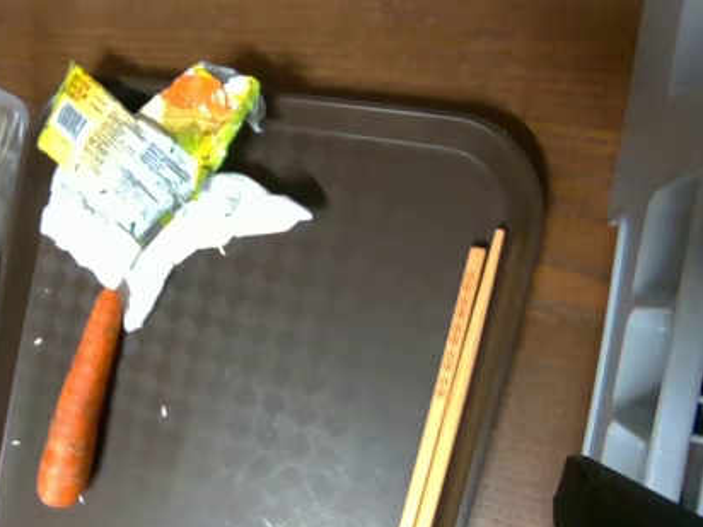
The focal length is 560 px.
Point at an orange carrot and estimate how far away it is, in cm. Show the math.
Pixel: (72, 428)
Edges: (55, 507), (109, 290)
Apparent size = √((109 − 55)² + (507 − 290)²) = 224 px
Physical size ≈ 13.0 cm
Depth = focal length × physical size / apparent size = 560 × 13.0 / 224 = 32.5 cm
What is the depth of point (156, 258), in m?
0.308
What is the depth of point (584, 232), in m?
0.245
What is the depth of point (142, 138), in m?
0.296
